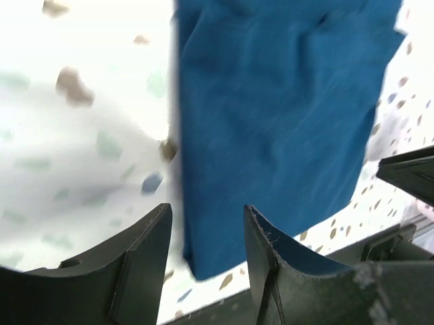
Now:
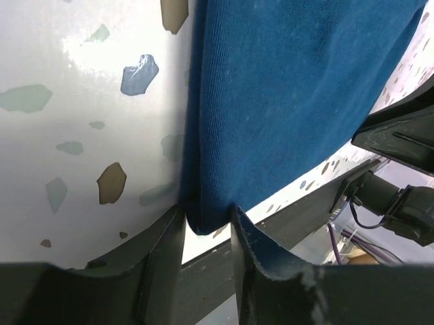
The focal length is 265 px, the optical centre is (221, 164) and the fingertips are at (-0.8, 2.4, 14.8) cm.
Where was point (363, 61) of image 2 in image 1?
[321, 152]
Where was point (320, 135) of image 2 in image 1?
[293, 208]
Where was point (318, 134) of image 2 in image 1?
[291, 207]
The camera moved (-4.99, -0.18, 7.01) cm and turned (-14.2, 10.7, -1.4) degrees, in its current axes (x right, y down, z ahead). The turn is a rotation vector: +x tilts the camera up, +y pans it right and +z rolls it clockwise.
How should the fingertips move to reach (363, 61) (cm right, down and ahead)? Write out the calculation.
Same point in image 1: (321, 152)
Lens distortion: small
Corrected for the turn = (321, 152) rotated by (14.2, -10.7, 1.4) degrees = (271, 88)
Disparity in x = 271 − 363 = -92 px
Pixels from centre = 271 − 221 = 50 px
Depth = (focal length × move right − pixels from centre × move ahead) / disparity = (265 × (-4.99) − 50 × 7.01) / (-92) = (-1322.35 − 350.5) / (-92) = -1672.85 / (-92) = 18.2 cm
Right of the camera ≈ 9.9 cm
Down from the camera ≈ -7.2 cm
Offset = (right, down, depth) − fingertips = (9.9, -7.2, 18.2) − (-0.8, 2.4, 14.8) = (10.7, -9.6, 3.4) cm
Between the fingers? no
